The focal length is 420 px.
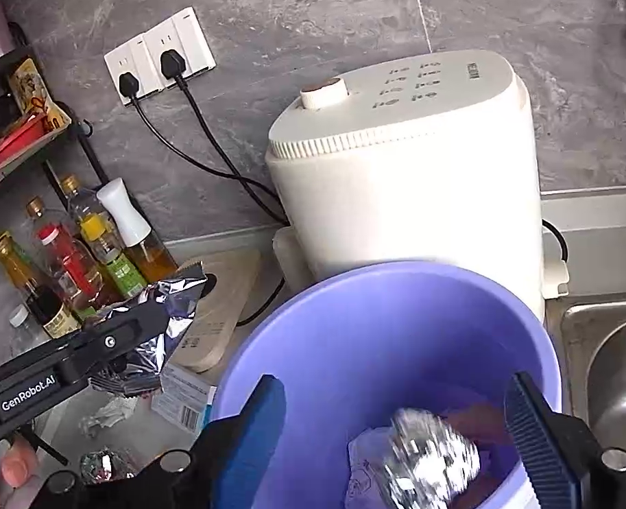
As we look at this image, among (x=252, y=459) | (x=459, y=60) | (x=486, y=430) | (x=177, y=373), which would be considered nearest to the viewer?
(x=252, y=459)

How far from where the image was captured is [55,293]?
0.61m

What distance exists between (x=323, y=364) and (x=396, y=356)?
0.06m

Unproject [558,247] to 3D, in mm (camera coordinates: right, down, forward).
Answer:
(266, -9, 405)

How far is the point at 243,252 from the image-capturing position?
0.64 metres

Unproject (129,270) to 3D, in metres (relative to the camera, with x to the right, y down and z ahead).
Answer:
(-0.303, 0.024, 0.644)

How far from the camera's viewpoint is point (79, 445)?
0.48 metres

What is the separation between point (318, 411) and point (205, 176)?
1.342 ft

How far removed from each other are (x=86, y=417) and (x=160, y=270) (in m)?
0.27

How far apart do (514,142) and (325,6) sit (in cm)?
28.7

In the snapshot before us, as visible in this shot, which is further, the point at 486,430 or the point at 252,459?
the point at 486,430

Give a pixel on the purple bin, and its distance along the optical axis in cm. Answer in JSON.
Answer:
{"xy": [325, 320], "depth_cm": 29.0}

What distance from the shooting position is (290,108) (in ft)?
1.13

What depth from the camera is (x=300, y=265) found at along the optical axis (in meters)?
0.44

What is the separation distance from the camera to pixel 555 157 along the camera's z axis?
0.42 metres

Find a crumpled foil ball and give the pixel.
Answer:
(428, 468)

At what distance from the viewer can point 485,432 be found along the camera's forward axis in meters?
0.24

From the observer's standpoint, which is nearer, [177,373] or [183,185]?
[177,373]

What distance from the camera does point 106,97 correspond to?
560 millimetres
